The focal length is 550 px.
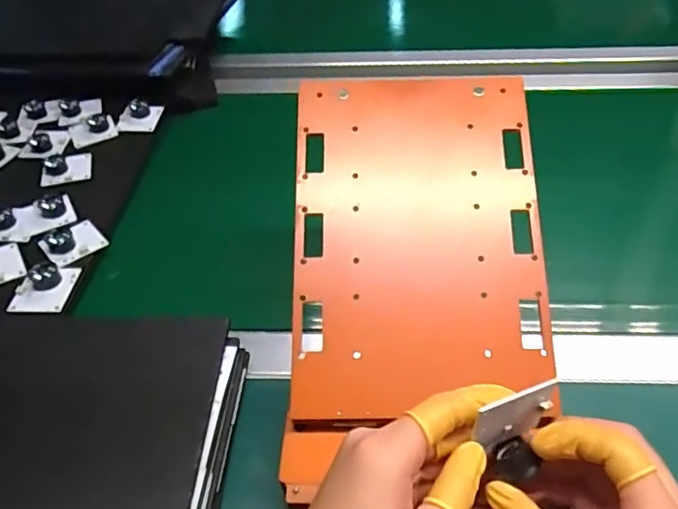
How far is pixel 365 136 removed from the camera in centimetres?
38.1

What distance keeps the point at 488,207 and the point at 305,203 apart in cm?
12.1

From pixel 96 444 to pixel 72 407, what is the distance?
0.043 metres

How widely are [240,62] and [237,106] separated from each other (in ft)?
0.349

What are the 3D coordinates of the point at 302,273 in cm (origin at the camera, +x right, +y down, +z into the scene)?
(-2.3, 1.2, 35.3)

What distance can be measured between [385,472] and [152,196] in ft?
1.505

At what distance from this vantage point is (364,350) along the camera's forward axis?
1.112 feet

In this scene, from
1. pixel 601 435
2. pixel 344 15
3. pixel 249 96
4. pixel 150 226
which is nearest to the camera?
pixel 601 435

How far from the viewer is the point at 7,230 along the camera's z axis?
51.8 cm

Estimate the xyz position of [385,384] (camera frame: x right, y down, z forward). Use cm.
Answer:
(2.8, 7.8, 33.2)

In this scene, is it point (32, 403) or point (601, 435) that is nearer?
point (601, 435)

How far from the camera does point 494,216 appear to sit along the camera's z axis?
0.357 m

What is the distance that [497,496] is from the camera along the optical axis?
0.271 meters

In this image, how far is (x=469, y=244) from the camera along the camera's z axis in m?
0.352

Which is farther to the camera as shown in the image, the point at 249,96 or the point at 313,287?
the point at 249,96

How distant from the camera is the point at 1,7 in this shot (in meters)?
1.343

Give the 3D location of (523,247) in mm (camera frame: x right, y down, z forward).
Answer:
(119, -5, 351)

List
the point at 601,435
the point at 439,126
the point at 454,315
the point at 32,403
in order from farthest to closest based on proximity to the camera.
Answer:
the point at 32,403
the point at 439,126
the point at 454,315
the point at 601,435

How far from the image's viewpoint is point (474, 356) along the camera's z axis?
33.2 cm

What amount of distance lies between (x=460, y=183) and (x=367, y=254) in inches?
3.11

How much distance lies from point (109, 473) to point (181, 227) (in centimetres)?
27.3

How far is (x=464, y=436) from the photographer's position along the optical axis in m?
0.268

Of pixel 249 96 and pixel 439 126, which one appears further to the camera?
pixel 249 96
